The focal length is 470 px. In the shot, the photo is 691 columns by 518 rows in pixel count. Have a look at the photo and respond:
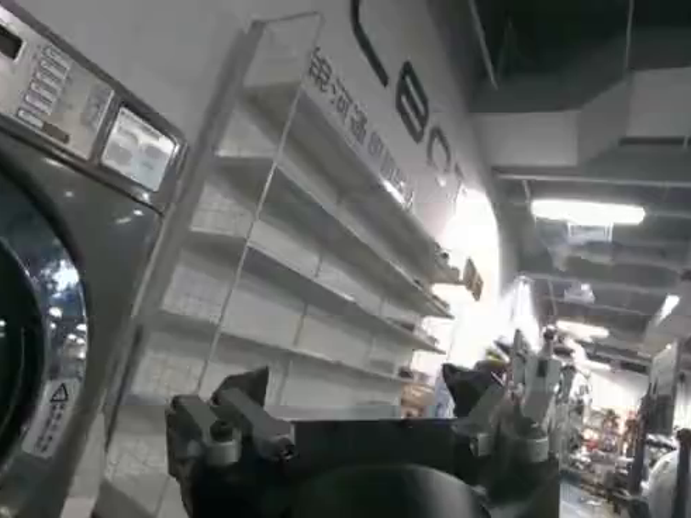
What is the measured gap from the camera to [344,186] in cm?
286.8

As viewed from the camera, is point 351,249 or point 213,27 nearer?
point 213,27

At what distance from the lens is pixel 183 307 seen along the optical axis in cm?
184.1

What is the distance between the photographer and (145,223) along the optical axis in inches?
28.61

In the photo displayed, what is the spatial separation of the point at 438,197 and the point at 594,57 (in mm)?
2471

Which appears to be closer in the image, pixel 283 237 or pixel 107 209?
pixel 107 209

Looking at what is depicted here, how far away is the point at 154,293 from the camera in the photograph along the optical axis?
183.6cm

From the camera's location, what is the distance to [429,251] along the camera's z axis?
3901 mm

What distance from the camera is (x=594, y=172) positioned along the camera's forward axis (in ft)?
21.064

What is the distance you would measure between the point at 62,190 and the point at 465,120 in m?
4.960

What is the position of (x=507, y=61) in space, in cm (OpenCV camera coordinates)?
(188.0, -229.4, 546.5)

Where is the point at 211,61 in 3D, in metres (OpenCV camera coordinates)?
(-0.569, -0.837, 1.980)

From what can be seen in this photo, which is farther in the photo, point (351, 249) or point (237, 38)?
point (351, 249)

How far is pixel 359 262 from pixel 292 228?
703mm

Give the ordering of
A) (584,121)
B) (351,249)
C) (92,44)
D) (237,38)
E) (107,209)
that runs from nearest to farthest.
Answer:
(107,209), (92,44), (237,38), (351,249), (584,121)

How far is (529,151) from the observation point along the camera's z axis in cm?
583.7

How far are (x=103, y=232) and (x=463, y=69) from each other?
4885mm

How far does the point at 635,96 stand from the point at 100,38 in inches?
224.49

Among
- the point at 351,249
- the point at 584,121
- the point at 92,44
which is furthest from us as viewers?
the point at 584,121

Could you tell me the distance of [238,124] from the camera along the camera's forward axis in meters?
2.002

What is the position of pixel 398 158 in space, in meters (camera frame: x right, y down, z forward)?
(0.425, -0.801, 3.756)

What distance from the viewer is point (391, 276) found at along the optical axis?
3466 mm

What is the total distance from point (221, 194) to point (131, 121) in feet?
4.326
